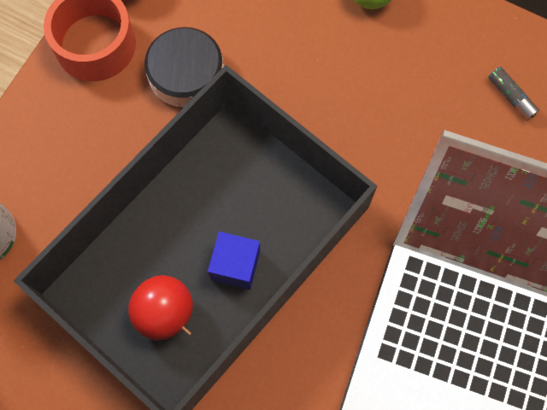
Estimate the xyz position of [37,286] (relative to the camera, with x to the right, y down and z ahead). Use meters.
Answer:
(-0.236, 0.082, 0.800)

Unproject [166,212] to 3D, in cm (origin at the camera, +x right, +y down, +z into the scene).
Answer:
(-11.4, 0.8, 85.1)

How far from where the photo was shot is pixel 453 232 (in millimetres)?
781

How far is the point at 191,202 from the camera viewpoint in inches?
33.63

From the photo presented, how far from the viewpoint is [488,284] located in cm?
81.9

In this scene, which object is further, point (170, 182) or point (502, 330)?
point (170, 182)

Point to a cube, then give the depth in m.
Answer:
(234, 260), 0.792 m

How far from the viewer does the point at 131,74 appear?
90.1 cm

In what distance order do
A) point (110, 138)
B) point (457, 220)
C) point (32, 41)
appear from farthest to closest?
point (32, 41) → point (110, 138) → point (457, 220)

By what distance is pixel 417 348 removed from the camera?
2.627ft

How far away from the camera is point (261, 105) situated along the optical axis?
825 millimetres

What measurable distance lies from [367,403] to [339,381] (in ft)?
0.12

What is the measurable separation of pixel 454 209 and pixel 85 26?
469mm

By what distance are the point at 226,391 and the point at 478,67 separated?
0.45 metres

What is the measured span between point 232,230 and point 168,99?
160 mm

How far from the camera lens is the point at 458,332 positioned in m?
0.80

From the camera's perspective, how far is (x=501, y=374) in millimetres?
792

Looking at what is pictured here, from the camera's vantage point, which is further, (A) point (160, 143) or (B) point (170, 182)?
(B) point (170, 182)
